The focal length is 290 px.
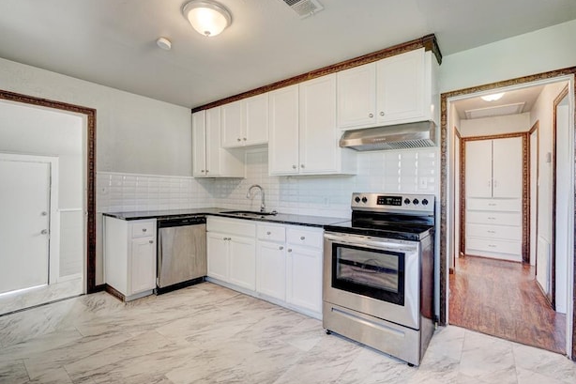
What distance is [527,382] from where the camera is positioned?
1.82m

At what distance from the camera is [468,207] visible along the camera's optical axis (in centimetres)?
531

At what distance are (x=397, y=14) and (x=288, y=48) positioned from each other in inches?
34.7

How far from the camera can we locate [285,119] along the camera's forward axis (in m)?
3.16

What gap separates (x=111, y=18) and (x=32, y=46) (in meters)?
1.01

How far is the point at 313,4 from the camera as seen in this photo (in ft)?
6.02

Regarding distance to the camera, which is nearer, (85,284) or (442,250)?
(442,250)

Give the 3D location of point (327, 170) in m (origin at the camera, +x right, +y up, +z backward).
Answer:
(0.39, 0.21, -2.83)

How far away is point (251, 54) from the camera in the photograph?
2570mm

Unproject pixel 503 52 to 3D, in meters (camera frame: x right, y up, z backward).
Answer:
(1.71, 1.11, -2.30)

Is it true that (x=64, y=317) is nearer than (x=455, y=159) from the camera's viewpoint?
Yes

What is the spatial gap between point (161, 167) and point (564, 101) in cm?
462

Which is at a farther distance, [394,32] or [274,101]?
[274,101]

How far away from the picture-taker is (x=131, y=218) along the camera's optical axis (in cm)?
294

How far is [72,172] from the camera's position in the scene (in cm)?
411

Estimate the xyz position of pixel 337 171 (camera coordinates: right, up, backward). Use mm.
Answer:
(471, 198, -2771)

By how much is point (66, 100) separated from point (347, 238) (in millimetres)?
3259

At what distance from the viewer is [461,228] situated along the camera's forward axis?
534 cm

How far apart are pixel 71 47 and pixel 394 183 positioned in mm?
3103

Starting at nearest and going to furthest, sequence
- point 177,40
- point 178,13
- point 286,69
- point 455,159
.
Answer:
point 178,13
point 177,40
point 286,69
point 455,159

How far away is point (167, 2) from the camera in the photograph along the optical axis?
182cm

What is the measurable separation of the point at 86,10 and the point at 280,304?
2877 mm

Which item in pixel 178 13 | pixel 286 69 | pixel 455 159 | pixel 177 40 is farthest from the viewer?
pixel 455 159
